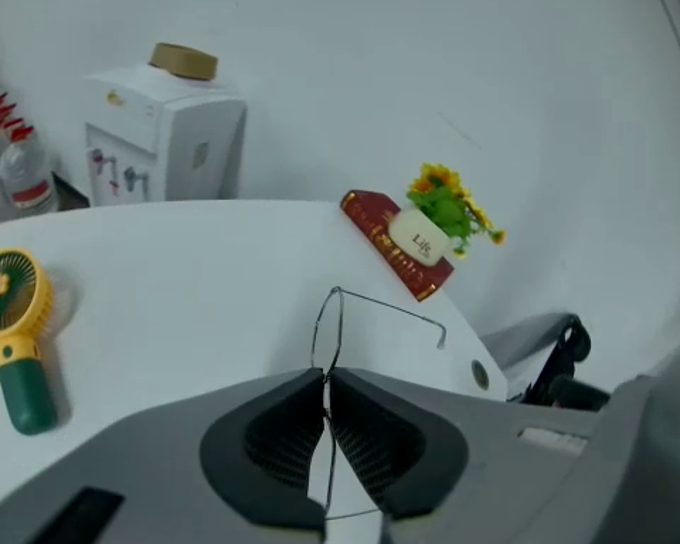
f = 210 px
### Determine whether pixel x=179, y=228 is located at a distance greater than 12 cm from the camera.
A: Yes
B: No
A

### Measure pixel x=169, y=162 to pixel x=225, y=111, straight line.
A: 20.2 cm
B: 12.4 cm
A

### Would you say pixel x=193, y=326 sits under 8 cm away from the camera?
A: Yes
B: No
B

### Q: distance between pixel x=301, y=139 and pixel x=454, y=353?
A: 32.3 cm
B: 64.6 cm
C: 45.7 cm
B

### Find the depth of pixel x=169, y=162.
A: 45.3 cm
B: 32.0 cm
B

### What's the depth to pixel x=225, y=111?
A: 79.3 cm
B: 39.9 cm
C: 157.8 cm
B

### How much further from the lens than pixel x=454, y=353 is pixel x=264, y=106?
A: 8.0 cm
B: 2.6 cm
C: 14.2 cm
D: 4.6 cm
A

